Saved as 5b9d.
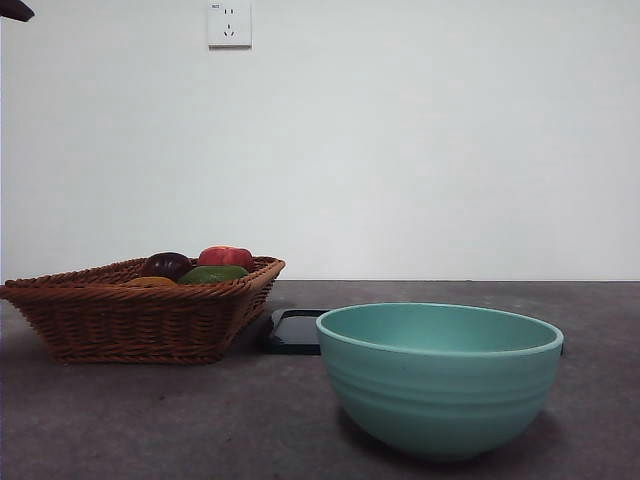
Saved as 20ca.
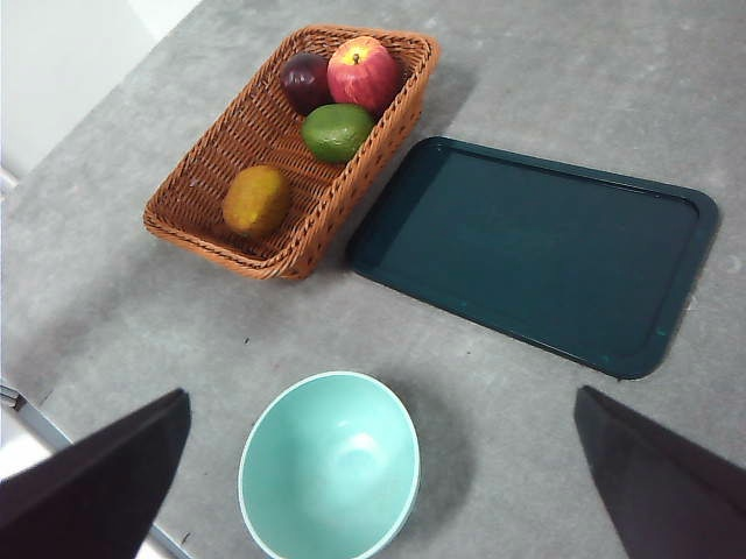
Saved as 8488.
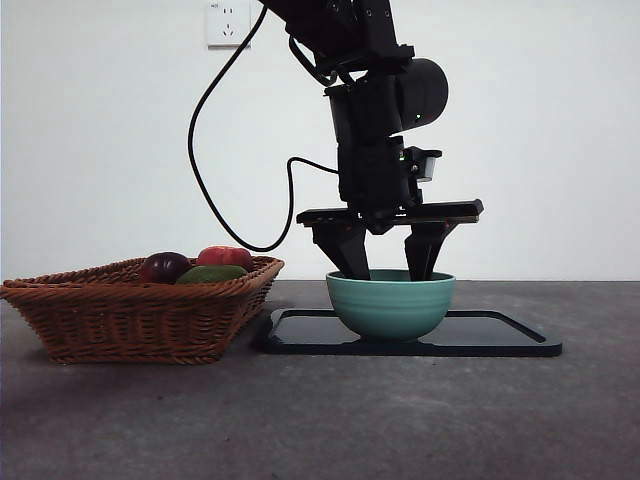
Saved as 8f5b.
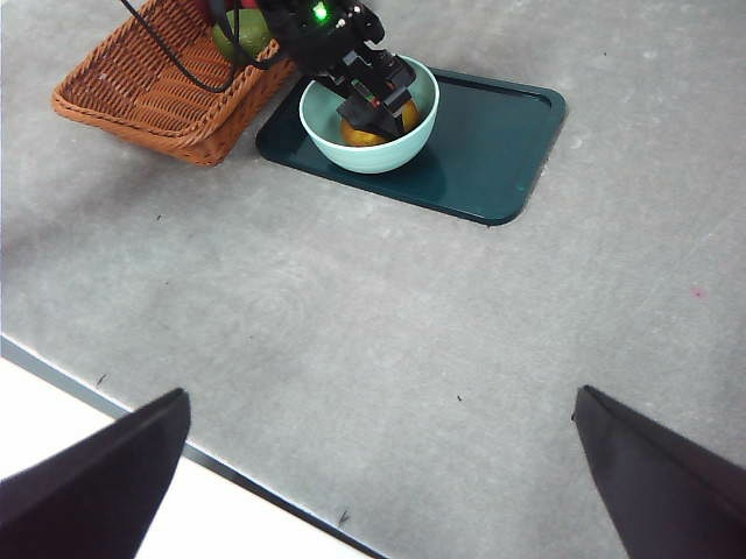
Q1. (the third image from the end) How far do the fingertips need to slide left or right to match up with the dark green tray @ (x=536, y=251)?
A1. right 12.3 centimeters

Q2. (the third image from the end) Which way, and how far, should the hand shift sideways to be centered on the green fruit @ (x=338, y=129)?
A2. left 4.0 centimeters

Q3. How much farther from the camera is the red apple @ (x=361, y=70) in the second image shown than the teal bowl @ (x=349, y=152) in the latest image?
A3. 6.6 centimeters

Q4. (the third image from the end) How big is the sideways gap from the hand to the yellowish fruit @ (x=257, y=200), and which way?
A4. left 11.4 centimeters

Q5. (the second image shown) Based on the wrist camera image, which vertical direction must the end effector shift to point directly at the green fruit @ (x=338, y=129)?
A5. up

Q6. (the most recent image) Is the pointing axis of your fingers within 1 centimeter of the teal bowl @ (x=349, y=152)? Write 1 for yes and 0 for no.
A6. 0

